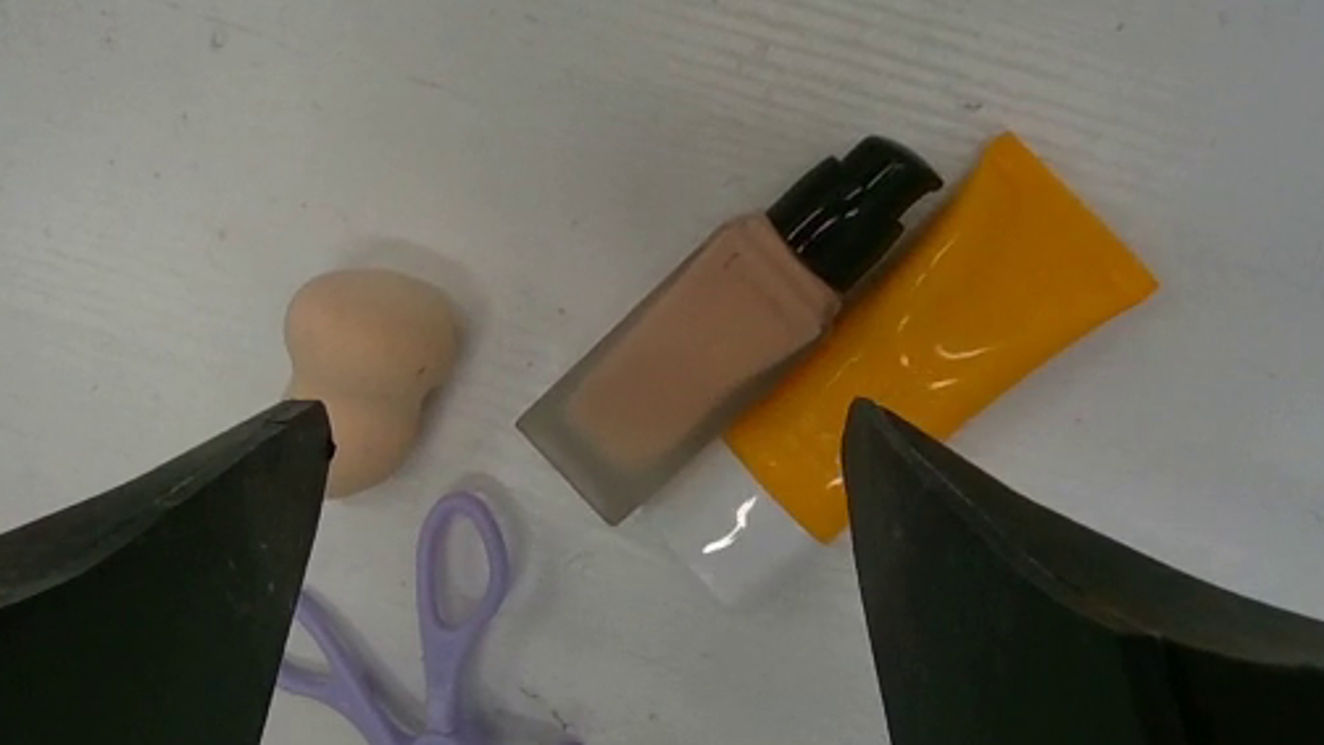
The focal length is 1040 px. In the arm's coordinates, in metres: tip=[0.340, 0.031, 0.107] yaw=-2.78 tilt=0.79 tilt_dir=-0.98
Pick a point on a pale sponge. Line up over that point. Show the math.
Pale sponge: at (372, 333)
Going straight down, the gripper lands at: (670, 350)
Error right in the image ≈ -0.065 m
Error up in the image ≈ 0.002 m
Image right, in the arm's axes = (cos(yaw), sin(yaw)) = (cos(-2.78), sin(-2.78)) = (-0.935, -0.354)
Image up, in the arm's axes = (-sin(yaw), cos(yaw)) = (0.354, -0.935)
Move = error right × image right + error up × image up = -0.065 × (-0.935, -0.354) + 0.002 × (0.354, -0.935) = (0.061, 0.021) m
New position = tip + move = (0.340, 0.031) + (0.061, 0.021) = (0.401, 0.052) m
Distance to move = √(0.061² + 0.021²) = 0.065 m
Lined up before the move (within 0.02 m)? 0.065 ≥ 0.02, so no
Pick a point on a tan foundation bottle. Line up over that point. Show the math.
Tan foundation bottle: at (751, 301)
Going straight down, the gripper lands at: (670, 350)
Error right in the image ≈ 0.017 m
Error up in the image ≈ 0.012 m
Image right, in the arm's axes = (cos(yaw), sin(yaw)) = (cos(-2.78), sin(-2.78)) = (-0.935, -0.354)
Image up, in the arm's axes = (-sin(yaw), cos(yaw)) = (0.354, -0.935)
Move = error right × image right + error up × image up = 0.017 × (-0.935, -0.354) + 0.012 × (0.354, -0.935) = (-0.012, -0.017) m
New position = tip + move = (0.340, 0.031) + (-0.012, -0.017) = (0.328, 0.014) m
Distance to move = √((-0.012)² + (-0.017)²) = 0.021 m
Lined up before the move (within 0.02 m)? 0.021 ≥ 0.02, so no
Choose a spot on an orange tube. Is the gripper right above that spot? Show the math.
Orange tube: at (1014, 269)
Going straight down, the gripper lands at: (670, 350)
Error right in the image ≈ 0.069 m
Error up in the image ≈ 0.019 m
Image right, in the arm's axes = (cos(yaw), sin(yaw)) = (cos(-2.78), sin(-2.78)) = (-0.935, -0.354)
Image up, in the arm's axes = (-sin(yaw), cos(yaw)) = (0.354, -0.935)
Move = error right × image right + error up × image up = 0.069 × (-0.935, -0.354) + 0.019 × (0.354, -0.935) = (-0.058, -0.042) m
New position = tip + move = (0.340, 0.031) + (-0.058, -0.042) = (0.282, -0.011) m
Distance to move = √((-0.058)² + (-0.042)²) = 0.072 m
Lined up (within 0.02 m)? 0.072 ≥ 0.02, so no
